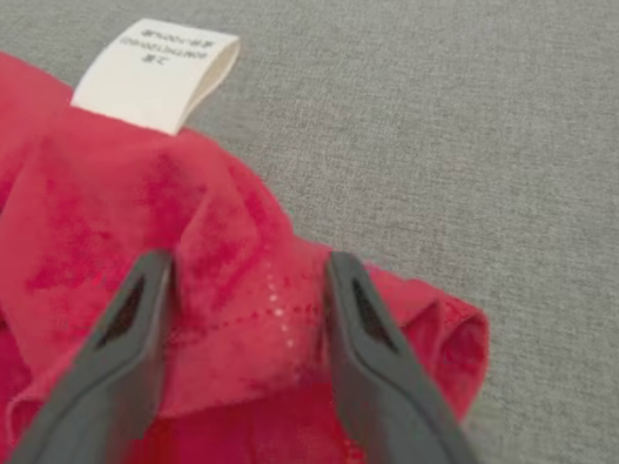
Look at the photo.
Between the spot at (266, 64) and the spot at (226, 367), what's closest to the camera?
spot at (226, 367)

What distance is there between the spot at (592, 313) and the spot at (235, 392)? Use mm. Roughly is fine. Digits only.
107

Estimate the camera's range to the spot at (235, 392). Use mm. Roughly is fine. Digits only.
99

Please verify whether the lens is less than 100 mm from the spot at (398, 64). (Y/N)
N.

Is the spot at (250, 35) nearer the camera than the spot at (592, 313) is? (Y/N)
N.

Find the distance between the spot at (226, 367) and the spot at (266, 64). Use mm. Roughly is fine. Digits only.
157

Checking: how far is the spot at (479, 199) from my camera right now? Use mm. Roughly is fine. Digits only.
184

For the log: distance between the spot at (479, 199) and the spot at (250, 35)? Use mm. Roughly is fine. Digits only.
122

